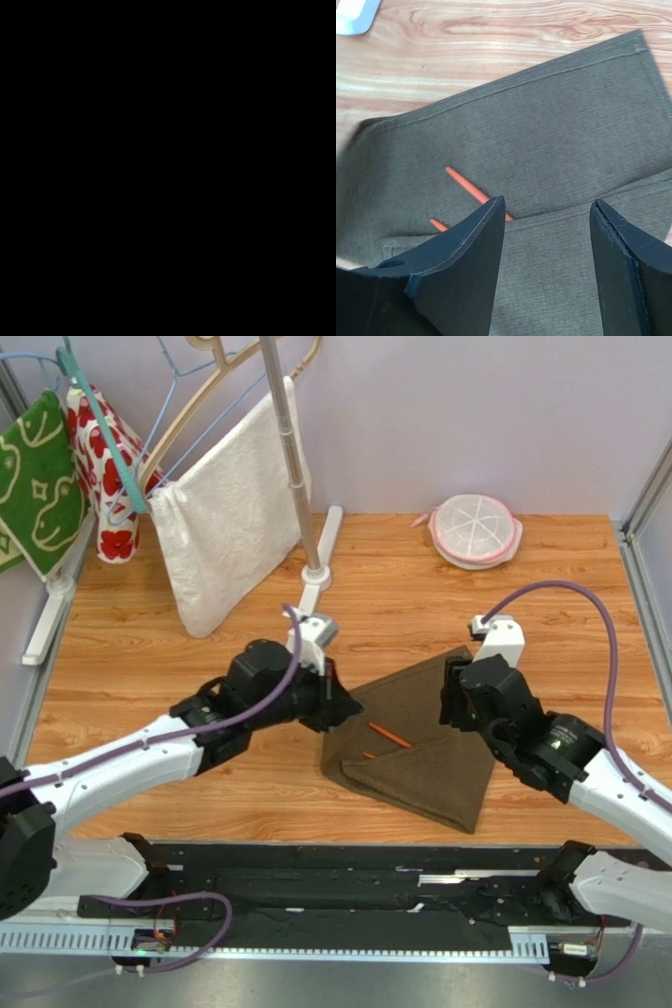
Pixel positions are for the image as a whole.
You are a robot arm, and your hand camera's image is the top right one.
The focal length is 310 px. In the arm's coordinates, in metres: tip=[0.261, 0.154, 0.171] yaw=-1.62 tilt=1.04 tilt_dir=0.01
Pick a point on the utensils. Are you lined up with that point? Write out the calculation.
Utensils: pixel (469, 186)
Where the gripper would land if lowered straight down: (564, 213)
Offset right in the picture: about -0.095 m
Offset up in the picture: about 0.027 m
Picture right, in the arm's axes = (cos(yaw), sin(yaw)) = (cos(-1.62), sin(-1.62)) = (-0.049, -0.999)
Picture up, in the arm's axes = (-sin(yaw), cos(yaw)) = (0.999, -0.049)
Move = offset right * picture right + offset up * picture up = -0.095 * (-0.049, -0.999) + 0.027 * (0.999, -0.049) = (0.032, 0.094) m
Target = tip + move = (0.261, 0.154) + (0.032, 0.094) = (0.293, 0.248) m
Distance to move = sqrt(0.032^2 + 0.094^2) = 0.099 m
Lined up (within 0.02 m)? 0.099 >= 0.02, so no
